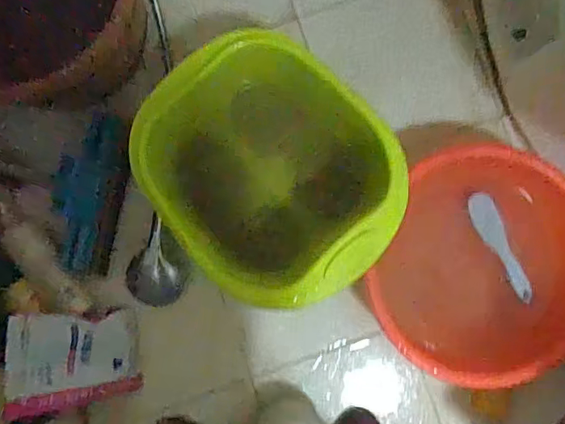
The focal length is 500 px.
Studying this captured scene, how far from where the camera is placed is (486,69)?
950 mm

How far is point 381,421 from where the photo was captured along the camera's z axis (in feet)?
3.102

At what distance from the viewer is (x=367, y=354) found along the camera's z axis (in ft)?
3.136

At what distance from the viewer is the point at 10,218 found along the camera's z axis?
0.885 m

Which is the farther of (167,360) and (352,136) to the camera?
(167,360)

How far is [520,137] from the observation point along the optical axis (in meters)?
0.962

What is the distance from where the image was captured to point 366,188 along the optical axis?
2.422 feet

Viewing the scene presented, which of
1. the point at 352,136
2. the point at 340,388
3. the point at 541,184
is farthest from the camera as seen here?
the point at 340,388

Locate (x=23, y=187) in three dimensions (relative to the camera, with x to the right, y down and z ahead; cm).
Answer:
(-47.5, -4.5, 92.4)

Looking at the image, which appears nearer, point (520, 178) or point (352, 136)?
point (352, 136)

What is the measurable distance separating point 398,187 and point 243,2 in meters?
0.516

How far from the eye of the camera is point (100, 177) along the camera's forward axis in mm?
898

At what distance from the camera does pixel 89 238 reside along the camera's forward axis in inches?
35.09

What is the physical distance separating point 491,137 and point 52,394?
2.924ft

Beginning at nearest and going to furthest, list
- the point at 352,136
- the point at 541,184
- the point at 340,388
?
1. the point at 352,136
2. the point at 541,184
3. the point at 340,388

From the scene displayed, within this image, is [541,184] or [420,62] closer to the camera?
[541,184]

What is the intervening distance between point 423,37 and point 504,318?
0.537m

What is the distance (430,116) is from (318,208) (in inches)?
11.56

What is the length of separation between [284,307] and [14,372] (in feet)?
1.473

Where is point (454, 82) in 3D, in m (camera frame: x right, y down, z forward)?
(0.327, -0.245, 0.957)

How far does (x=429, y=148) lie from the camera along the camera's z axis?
995 millimetres

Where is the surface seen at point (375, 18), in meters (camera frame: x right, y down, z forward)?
(0.170, -0.354, 0.921)

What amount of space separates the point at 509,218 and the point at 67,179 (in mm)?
781
